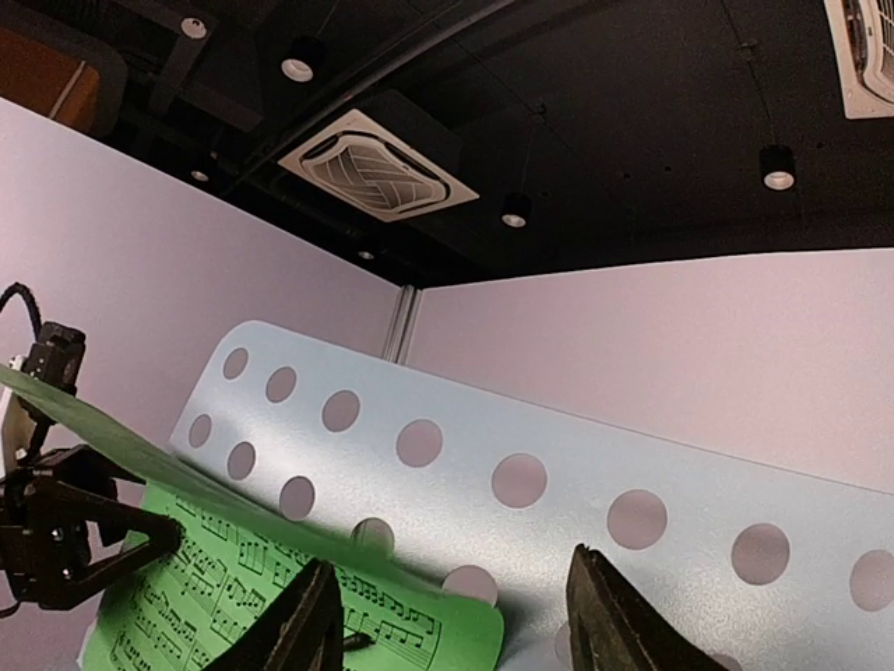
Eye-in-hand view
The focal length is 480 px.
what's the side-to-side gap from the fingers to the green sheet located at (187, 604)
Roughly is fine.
12 centimetres to the left

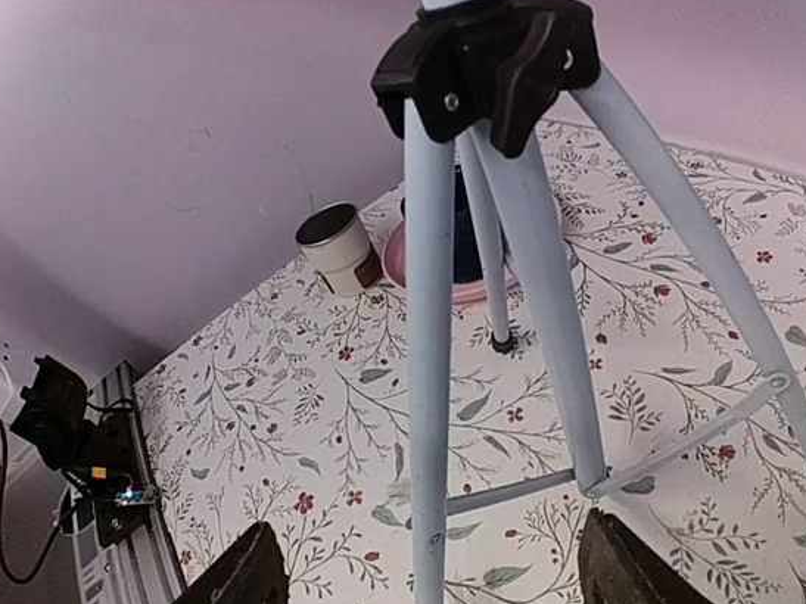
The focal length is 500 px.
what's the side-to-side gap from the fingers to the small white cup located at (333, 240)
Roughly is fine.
9 centimetres to the left

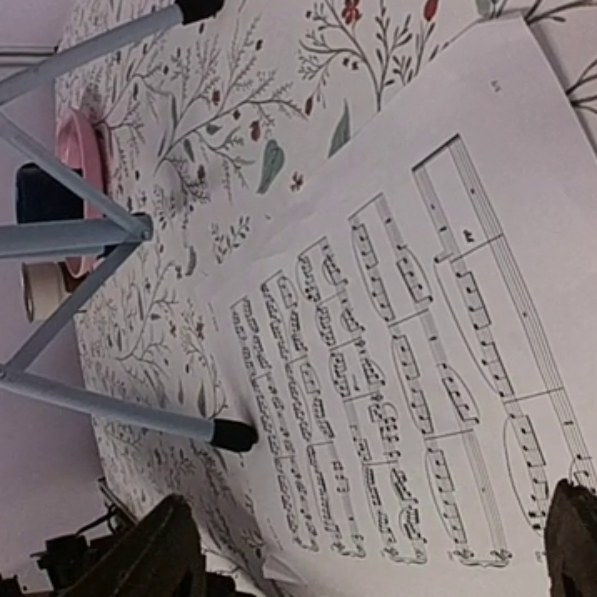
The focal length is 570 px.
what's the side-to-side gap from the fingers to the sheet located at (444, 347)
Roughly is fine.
3 centimetres to the right

